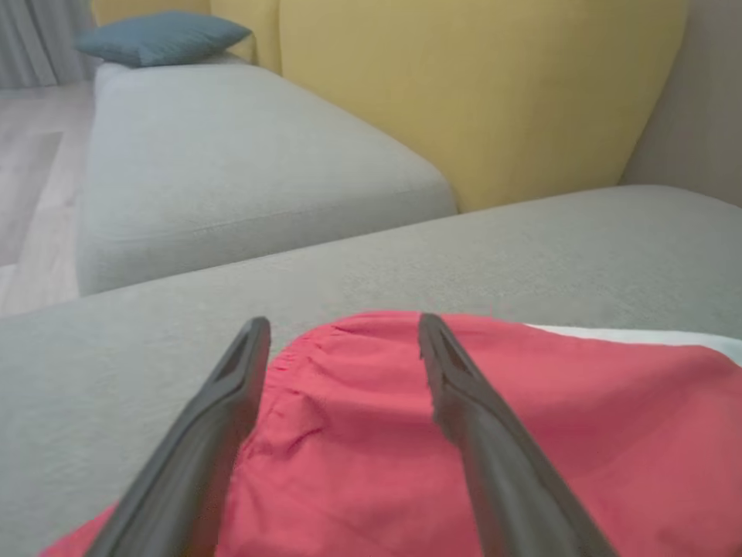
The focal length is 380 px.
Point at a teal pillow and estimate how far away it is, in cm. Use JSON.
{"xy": [168, 37], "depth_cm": 124.6}
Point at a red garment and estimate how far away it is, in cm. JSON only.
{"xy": [690, 447], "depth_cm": 16.6}
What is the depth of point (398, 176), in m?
0.573
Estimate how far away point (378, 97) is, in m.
0.815
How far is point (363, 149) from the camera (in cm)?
61.7
